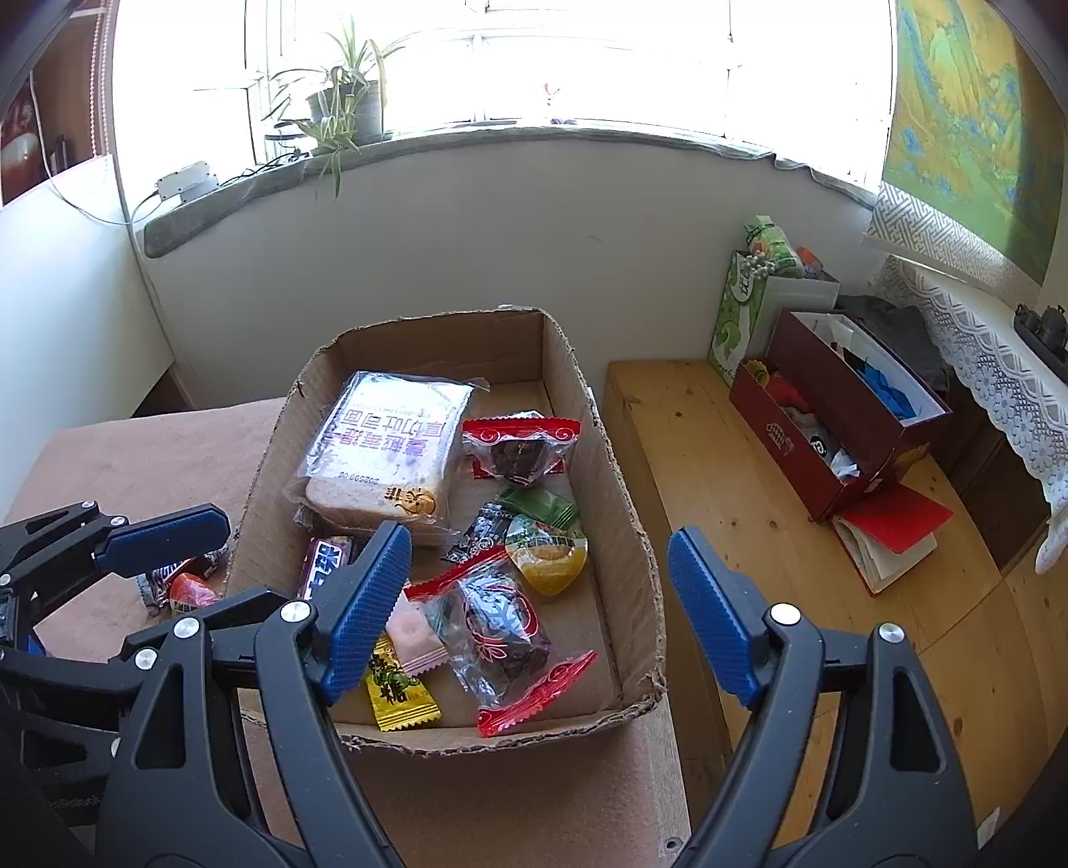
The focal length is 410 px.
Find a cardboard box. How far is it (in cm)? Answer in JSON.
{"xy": [609, 613], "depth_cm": 17.5}
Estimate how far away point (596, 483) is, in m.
0.199
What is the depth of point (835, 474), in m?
0.453
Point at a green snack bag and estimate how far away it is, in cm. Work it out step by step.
Position in the image: (554, 511)
Opposite edges: (505, 490), (576, 519)
Size in pixels = √((576 − 505)² + (519 − 490)²) = 77 px
Physical size ≈ 4.6 cm
Distance from the camera = focal length × physical size ÷ size in pixels = 410 × 4.6 ÷ 77 = 24.5 cm
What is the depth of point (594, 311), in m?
0.718
